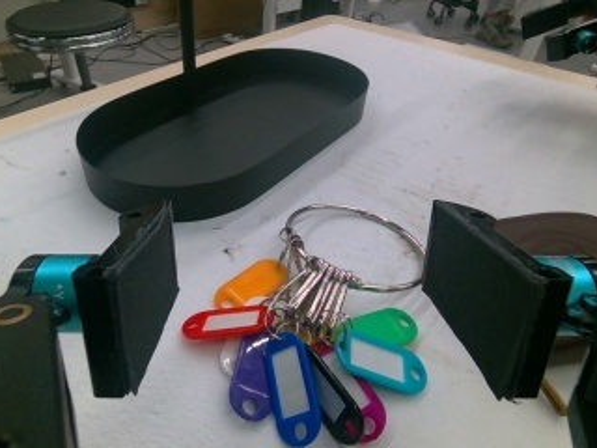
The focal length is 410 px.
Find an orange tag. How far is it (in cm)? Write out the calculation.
Location: (258, 282)
Edge pixels: (215, 302), (285, 267)
Size in the image = sqrt((285 - 215)**2 + (302 - 267)**2) = 78 px
Physical size ~ 4.6 cm
Depth = focal length * physical size / size in the image = 410 * 4.6 / 78 = 24.2 cm
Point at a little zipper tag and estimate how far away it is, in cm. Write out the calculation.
Location: (375, 359)
Edge pixels: (337, 344), (425, 379)
Size in the image = sqrt((425 - 337)**2 + (379 - 344)**2) = 95 px
Physical size ~ 4.5 cm
Depth = focal length * physical size / size in the image = 410 * 4.5 / 95 = 19.4 cm
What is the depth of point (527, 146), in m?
0.370
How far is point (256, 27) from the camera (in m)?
2.638
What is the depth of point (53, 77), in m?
1.896
